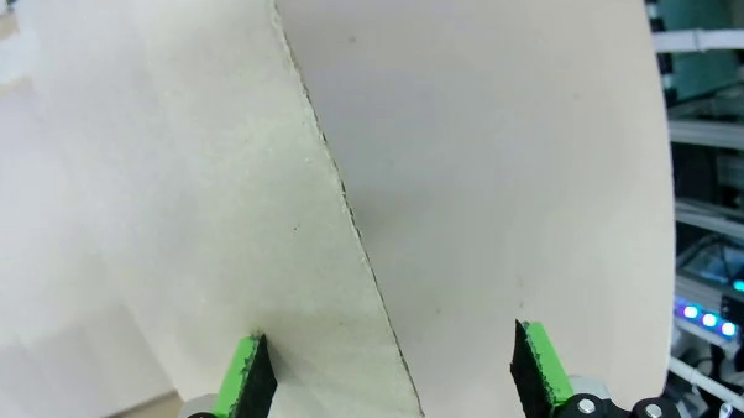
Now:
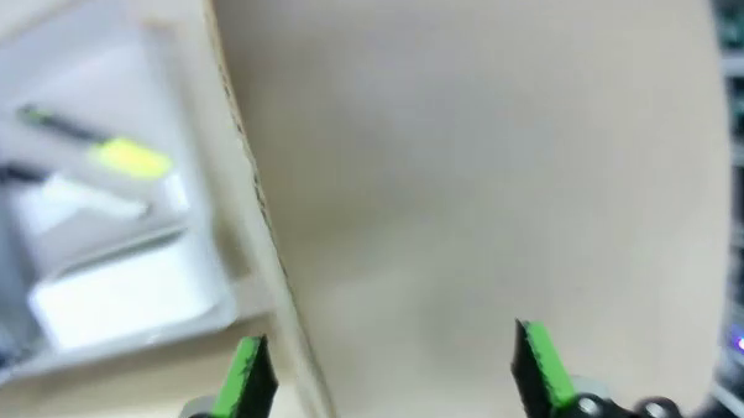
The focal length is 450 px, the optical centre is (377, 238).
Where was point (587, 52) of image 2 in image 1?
[511, 49]
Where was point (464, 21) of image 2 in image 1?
[370, 28]
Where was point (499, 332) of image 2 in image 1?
[443, 362]
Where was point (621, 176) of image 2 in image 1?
[557, 179]
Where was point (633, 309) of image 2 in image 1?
[582, 315]
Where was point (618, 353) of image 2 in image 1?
[571, 360]
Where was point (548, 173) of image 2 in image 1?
[478, 188]
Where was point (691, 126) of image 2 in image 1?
[627, 117]
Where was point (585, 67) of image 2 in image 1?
[509, 66]
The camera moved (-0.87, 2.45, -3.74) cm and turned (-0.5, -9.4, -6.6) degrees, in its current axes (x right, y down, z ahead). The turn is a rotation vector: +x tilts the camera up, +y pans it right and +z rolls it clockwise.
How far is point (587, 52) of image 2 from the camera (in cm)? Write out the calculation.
Match in image 1: (511, 49)
Lens distortion: too large to triangulate
Estimated depth ≈ 32.2 cm
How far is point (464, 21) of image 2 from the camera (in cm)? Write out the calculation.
Match in image 1: (370, 28)
Lens distortion: too large to triangulate
Estimated depth ≈ 30.4 cm
